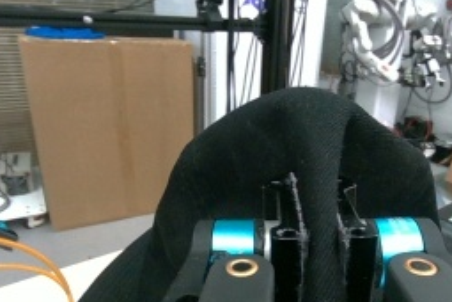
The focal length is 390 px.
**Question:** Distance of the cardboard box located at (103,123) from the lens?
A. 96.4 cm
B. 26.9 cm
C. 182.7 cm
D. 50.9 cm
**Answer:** C. 182.7 cm

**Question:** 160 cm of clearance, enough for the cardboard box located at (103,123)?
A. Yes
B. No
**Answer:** A. Yes

